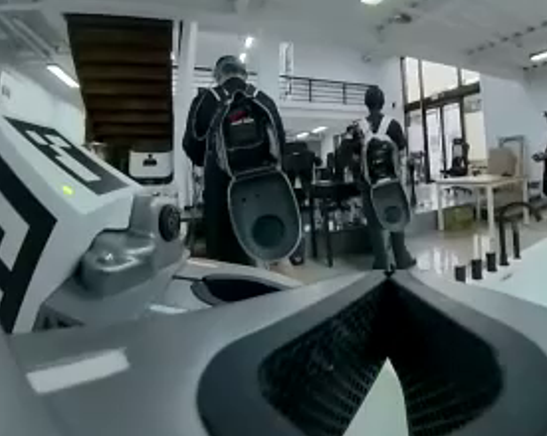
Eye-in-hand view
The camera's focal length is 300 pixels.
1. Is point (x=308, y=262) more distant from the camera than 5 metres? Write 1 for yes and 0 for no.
0
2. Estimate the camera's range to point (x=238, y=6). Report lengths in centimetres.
259.2
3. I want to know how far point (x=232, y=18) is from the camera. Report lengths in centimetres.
272.4
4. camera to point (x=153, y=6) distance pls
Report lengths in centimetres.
252.9
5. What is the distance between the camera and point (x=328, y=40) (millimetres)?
3002
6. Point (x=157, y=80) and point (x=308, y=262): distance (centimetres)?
277.5
